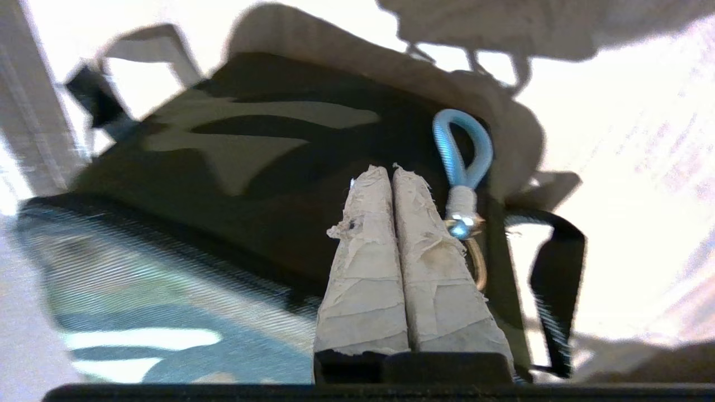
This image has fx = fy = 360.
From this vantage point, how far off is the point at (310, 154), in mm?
170
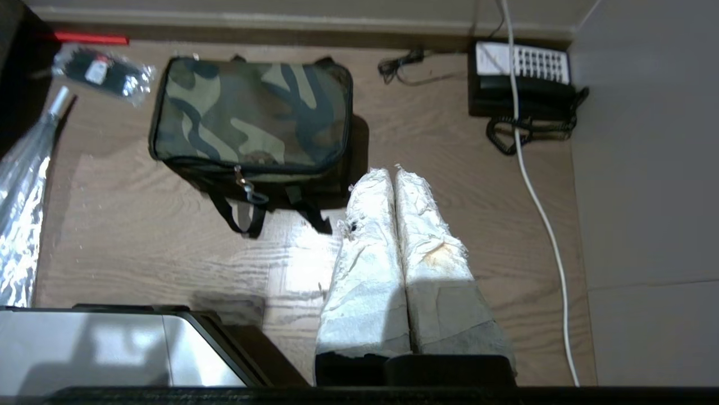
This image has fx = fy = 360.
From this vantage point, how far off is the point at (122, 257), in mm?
694
